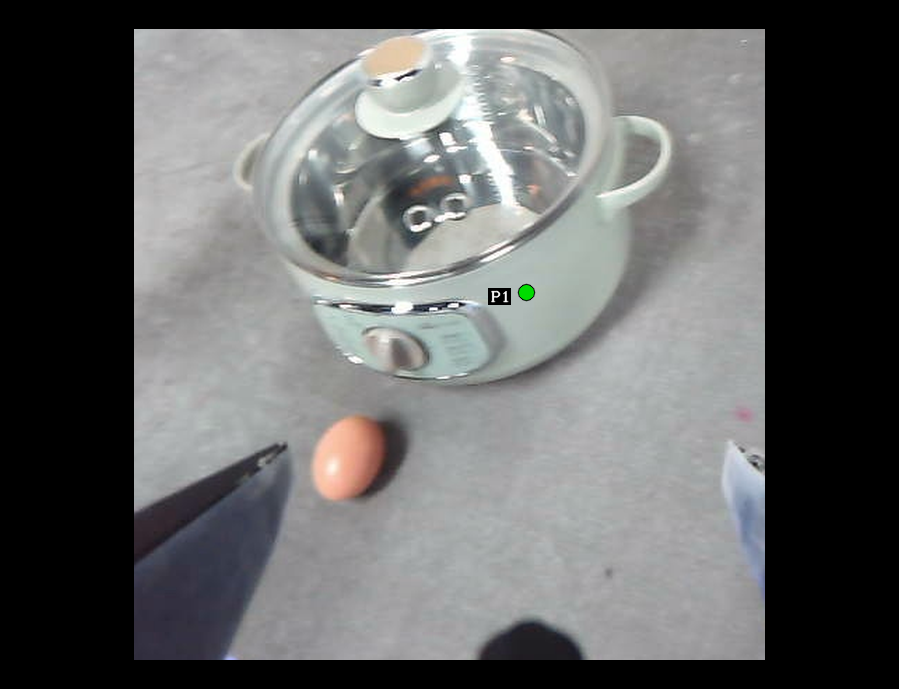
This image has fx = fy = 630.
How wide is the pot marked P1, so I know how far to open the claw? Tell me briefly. 9.7 inches, roughly.
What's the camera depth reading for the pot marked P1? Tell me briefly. Somewhere near 14.6 inches.
